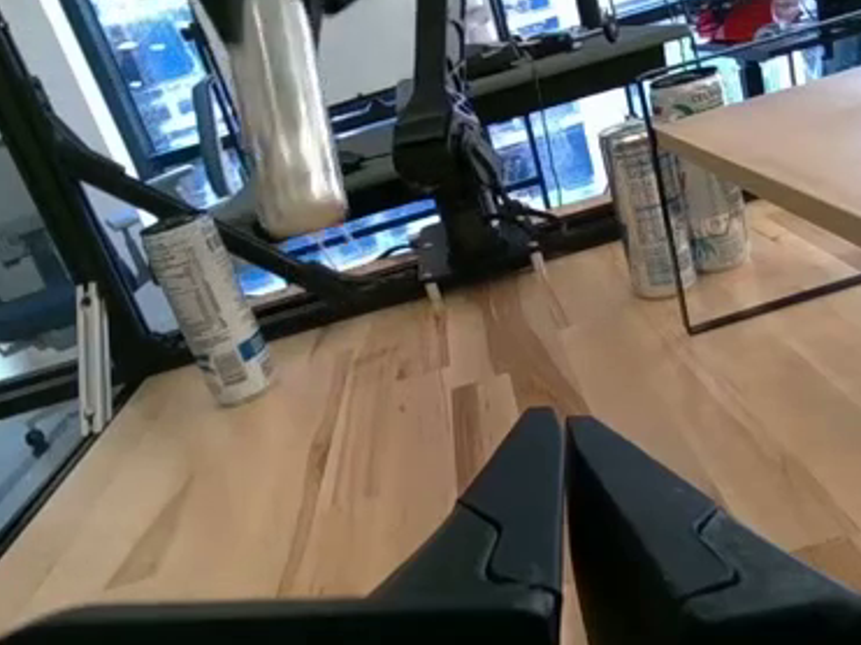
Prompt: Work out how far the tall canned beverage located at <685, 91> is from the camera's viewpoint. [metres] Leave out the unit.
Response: 0.562

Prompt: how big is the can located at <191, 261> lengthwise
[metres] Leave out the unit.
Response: 0.159

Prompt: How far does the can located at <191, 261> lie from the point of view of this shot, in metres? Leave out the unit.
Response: 0.588

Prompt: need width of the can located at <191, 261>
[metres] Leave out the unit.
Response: 0.053

